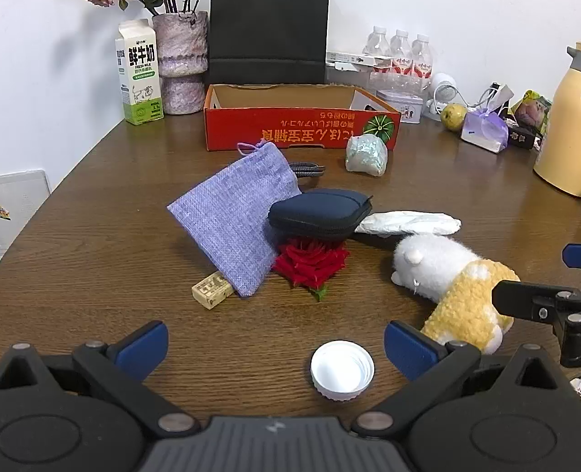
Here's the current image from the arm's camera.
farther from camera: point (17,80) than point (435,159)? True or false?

True.

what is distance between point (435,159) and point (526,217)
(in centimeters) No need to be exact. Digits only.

20

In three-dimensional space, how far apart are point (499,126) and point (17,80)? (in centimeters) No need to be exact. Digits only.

127

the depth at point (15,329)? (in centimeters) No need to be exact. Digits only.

21

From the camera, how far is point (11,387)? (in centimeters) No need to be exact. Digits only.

6

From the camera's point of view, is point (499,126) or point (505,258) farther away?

point (499,126)

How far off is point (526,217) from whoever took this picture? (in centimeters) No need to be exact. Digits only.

42

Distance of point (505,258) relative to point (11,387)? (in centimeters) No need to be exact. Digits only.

42

